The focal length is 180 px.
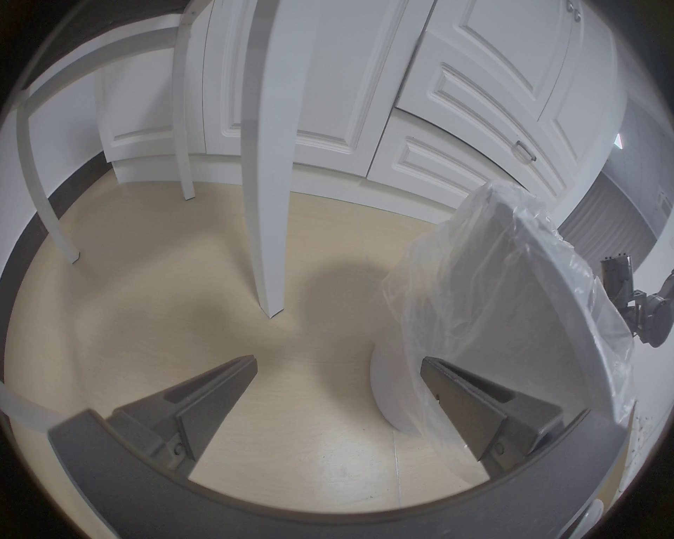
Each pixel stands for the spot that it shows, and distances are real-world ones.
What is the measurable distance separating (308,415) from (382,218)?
0.473 metres

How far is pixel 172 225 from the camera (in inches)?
11.44

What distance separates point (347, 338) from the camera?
0.254m

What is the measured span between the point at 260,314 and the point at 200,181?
43.7 centimetres

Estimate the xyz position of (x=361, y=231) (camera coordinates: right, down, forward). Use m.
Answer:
(0.059, -0.093, 0.424)

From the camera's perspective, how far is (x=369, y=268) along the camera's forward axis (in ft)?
1.158

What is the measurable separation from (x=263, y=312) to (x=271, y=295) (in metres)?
0.059

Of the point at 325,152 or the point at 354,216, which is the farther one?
the point at 354,216

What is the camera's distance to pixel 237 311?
0.234m

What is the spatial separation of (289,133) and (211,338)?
0.805ft

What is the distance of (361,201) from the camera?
0.495 m

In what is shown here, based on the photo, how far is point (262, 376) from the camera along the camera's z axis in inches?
7.64

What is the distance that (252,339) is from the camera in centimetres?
21.8

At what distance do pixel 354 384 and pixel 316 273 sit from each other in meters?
0.185

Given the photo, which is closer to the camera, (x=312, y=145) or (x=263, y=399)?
(x=263, y=399)

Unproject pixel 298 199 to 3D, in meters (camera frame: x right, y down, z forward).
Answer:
(-0.098, -0.181, 0.443)

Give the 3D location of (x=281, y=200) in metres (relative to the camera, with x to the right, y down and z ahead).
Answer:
(-0.038, -0.048, 0.117)

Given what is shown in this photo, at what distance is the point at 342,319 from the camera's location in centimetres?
27.1

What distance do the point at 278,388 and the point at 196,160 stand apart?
536 millimetres

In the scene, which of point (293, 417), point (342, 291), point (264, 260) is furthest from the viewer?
point (342, 291)

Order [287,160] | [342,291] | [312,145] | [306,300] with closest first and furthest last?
[287,160] < [306,300] < [342,291] < [312,145]

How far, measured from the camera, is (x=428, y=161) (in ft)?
1.259

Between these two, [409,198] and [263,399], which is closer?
[263,399]
